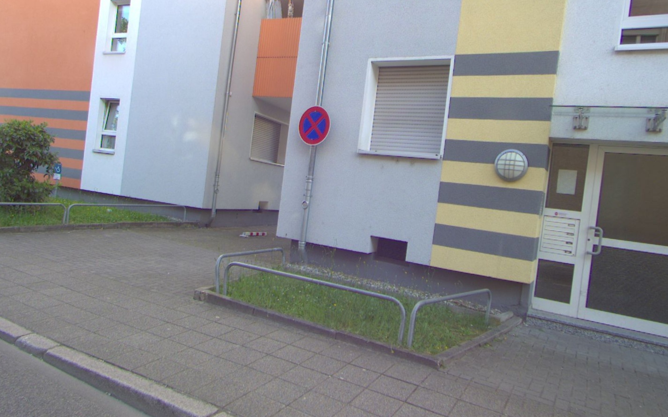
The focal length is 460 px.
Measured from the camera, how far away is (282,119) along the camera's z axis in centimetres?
1489

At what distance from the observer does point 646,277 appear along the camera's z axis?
5.61m

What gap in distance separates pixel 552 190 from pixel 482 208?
0.95 meters

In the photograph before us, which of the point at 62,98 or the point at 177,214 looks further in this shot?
the point at 62,98

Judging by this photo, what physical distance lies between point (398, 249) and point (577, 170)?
8.38 feet

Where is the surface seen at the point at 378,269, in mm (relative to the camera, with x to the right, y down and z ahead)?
(655, 863, 6905)

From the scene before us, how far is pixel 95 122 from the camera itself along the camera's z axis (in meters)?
13.3

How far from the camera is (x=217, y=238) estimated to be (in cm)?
1054

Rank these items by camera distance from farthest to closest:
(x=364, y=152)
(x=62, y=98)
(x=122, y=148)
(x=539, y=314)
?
1. (x=62, y=98)
2. (x=122, y=148)
3. (x=364, y=152)
4. (x=539, y=314)

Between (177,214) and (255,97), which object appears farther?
(255,97)

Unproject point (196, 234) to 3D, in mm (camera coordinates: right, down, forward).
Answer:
(-3227, 597, 10809)

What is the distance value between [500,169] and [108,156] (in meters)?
11.2

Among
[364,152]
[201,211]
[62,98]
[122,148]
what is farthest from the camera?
[62,98]

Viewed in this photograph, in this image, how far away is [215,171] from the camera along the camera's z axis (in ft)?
39.3

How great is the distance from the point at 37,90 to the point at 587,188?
15576mm

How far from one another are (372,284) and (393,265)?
413 mm

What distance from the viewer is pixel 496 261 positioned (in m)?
6.00

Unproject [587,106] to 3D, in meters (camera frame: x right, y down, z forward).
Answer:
(3.02, -1.17, 5.62)

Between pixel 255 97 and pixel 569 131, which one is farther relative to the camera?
pixel 255 97

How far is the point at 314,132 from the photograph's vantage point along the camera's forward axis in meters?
7.09

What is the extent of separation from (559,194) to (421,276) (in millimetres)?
2057

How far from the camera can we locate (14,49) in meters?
14.8

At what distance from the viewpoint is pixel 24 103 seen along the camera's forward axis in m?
14.6
